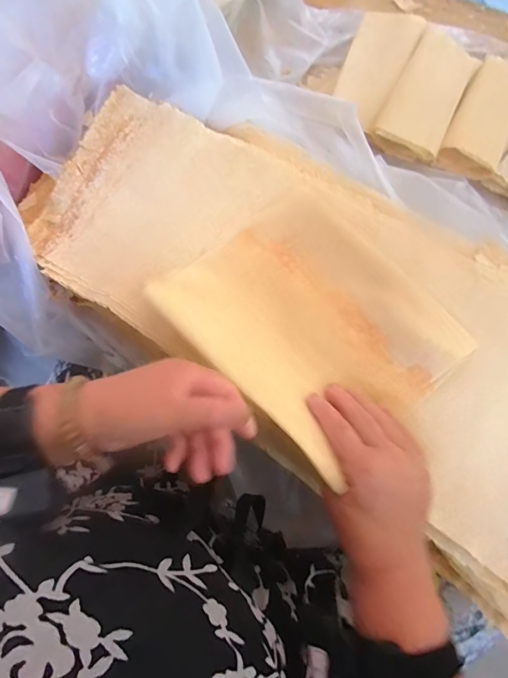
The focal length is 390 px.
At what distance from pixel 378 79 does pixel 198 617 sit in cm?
77.2

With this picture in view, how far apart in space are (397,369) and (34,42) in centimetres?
59.5

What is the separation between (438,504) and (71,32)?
696 millimetres

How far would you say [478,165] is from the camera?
0.62m

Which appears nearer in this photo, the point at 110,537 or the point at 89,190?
the point at 110,537

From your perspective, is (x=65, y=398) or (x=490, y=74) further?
(x=490, y=74)

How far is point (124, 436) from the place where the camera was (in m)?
0.29

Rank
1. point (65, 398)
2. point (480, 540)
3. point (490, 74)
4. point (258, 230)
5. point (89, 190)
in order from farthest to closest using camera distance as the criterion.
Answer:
point (490, 74)
point (89, 190)
point (258, 230)
point (480, 540)
point (65, 398)

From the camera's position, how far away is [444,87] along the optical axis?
25.82 inches

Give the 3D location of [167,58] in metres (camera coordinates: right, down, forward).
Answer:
(-0.115, -0.372, 0.514)

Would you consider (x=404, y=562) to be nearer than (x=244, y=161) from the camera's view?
Yes

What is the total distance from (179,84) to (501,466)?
60.3 centimetres

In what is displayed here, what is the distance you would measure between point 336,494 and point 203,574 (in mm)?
121

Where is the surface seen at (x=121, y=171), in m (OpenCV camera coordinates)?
(-0.177, -0.224, 0.519)

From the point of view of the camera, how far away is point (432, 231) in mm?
460

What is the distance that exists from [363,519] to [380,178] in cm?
47.5

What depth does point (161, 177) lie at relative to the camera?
1.638 ft

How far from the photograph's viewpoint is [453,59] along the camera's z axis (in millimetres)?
684

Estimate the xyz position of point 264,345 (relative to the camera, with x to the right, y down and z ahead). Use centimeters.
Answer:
(1.1, 0.7, 39.5)

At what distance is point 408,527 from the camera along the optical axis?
0.32m

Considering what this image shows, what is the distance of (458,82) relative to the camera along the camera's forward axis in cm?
66.8

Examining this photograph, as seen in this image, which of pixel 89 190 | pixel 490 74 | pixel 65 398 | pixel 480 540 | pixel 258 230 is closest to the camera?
pixel 65 398

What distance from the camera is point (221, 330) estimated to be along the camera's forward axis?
1.283 feet
